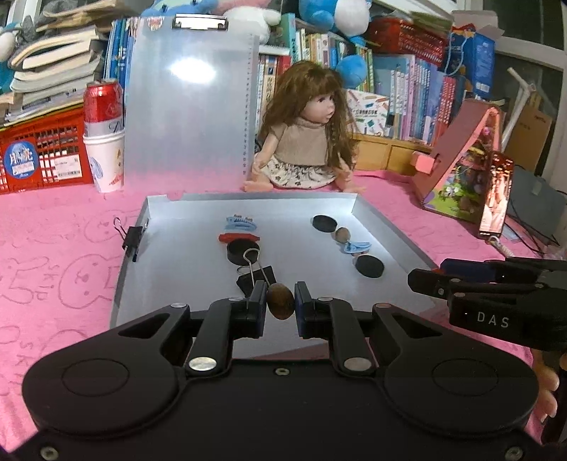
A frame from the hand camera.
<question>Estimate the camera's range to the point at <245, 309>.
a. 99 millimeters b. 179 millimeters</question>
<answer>a</answer>
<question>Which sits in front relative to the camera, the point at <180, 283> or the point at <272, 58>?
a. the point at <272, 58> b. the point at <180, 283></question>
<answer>b</answer>
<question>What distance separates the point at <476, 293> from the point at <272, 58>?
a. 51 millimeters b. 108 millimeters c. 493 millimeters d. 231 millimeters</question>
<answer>c</answer>
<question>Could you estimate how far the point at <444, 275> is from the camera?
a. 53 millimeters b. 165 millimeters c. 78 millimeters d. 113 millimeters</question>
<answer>b</answer>
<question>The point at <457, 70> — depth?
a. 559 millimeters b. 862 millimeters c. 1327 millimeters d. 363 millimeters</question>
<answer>a</answer>
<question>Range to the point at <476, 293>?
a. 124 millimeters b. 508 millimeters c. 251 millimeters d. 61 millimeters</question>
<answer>a</answer>
